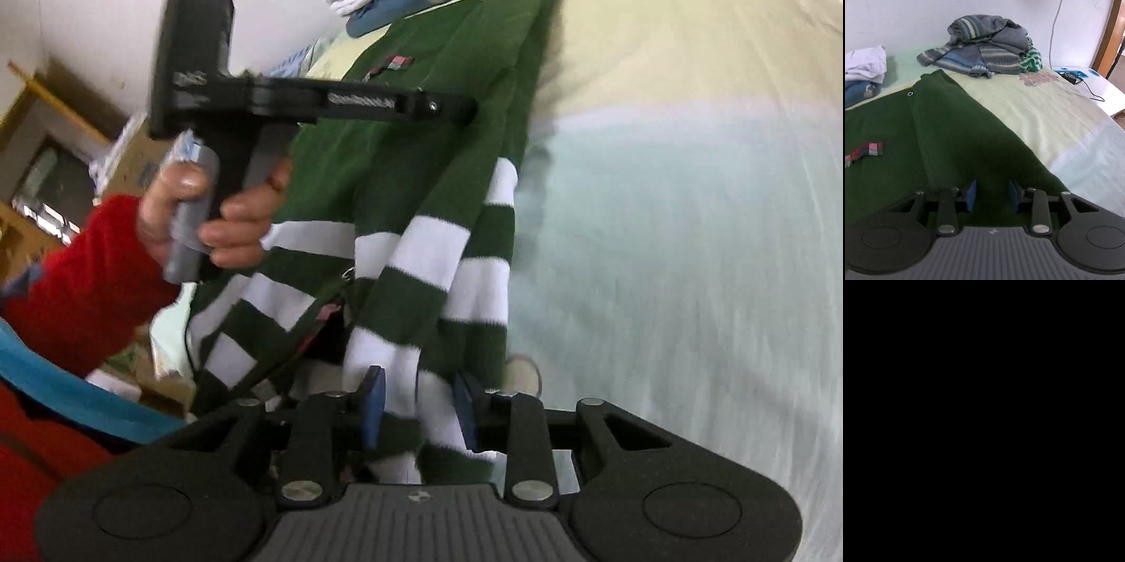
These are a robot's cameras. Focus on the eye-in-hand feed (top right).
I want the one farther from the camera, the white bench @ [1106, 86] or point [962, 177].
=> the white bench @ [1106, 86]
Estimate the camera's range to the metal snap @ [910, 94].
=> 27.6 cm
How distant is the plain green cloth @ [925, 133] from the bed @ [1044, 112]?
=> 20.0 cm
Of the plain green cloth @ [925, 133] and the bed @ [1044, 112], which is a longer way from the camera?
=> the bed
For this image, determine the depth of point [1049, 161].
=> 20.1 cm
